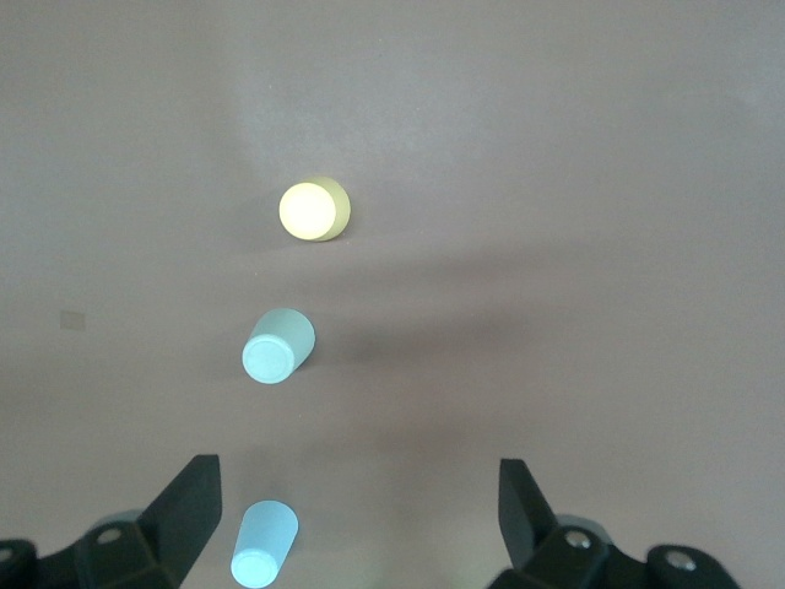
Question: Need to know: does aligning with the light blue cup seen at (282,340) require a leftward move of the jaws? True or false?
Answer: true

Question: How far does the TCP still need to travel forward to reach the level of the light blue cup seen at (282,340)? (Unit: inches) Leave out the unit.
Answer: 13.4

